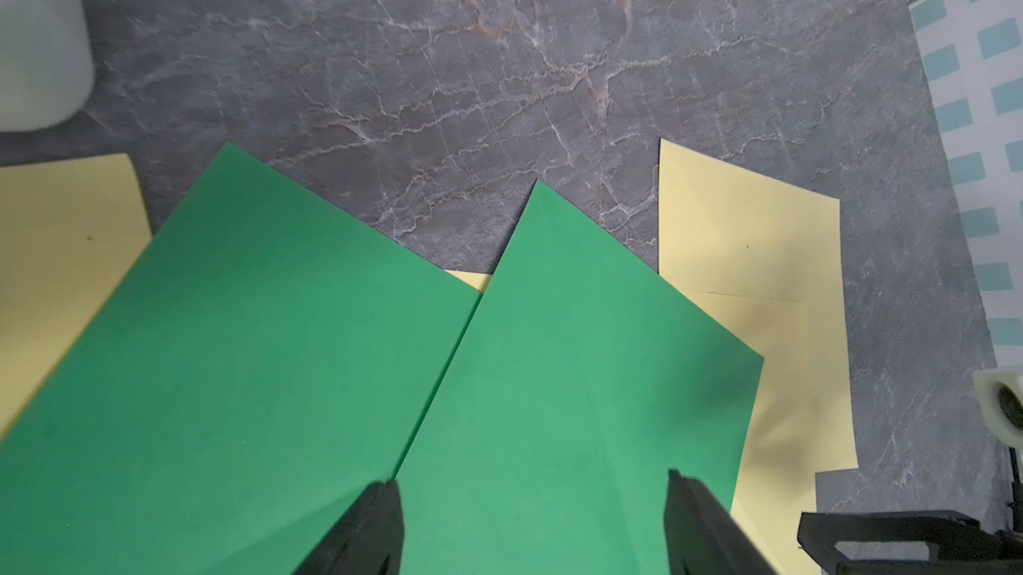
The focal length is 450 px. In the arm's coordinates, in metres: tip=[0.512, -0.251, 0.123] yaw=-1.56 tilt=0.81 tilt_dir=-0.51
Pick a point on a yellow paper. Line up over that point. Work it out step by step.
Yellow paper: at (13, 247)
Where the gripper would land: (412, 439)
Offset right in the image: about -0.127 m
Offset up in the image: about 0.062 m
Image right, in the arm's axes = (cos(yaw), sin(yaw)) = (cos(-1.56), sin(-1.56)) = (0.011, -1.000)
Image up, in the arm's axes = (-sin(yaw), cos(yaw)) = (1.000, 0.011)
Move = offset right * image right + offset up * image up = -0.127 * (0.011, -1.000) + 0.062 * (1.000, 0.011) = (0.061, 0.128) m
Goal = tip + move = (0.512, -0.251) + (0.061, 0.128) = (0.573, -0.123) m
Length of the move = sqrt(0.061^2 + 0.128^2) = 0.142 m
Lined up to begin with (within 0.02 m)? 0.142 >= 0.02, so no
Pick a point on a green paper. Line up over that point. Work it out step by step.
Green paper: at (598, 386)
Where the gripper would land: (412, 439)
Offset right in the image: about 0.095 m
Offset up in the image: about 0.018 m
Image right, in the arm's axes = (cos(yaw), sin(yaw)) = (cos(-1.56), sin(-1.56)) = (0.011, -1.000)
Image up, in the arm's axes = (-sin(yaw), cos(yaw)) = (1.000, 0.011)
Move = offset right * image right + offset up * image up = 0.095 * (0.011, -1.000) + 0.018 * (1.000, 0.011) = (0.019, -0.095) m
Goal = tip + move = (0.512, -0.251) + (0.019, -0.095) = (0.531, -0.346) m
Length of the move = sqrt(0.019^2 + (-0.095)^2) = 0.097 m
Lined up to begin with (within 0.02 m)? 0.097 >= 0.02, so no
